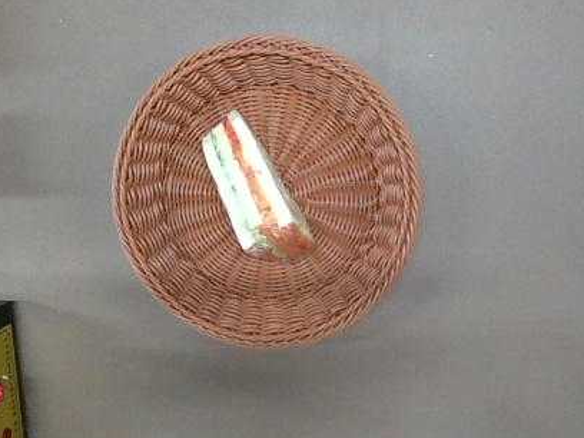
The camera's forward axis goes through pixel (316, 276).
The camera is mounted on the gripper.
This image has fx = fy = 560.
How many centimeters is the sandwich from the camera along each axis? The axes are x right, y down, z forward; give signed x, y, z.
-5.1, -7.4, 47.9

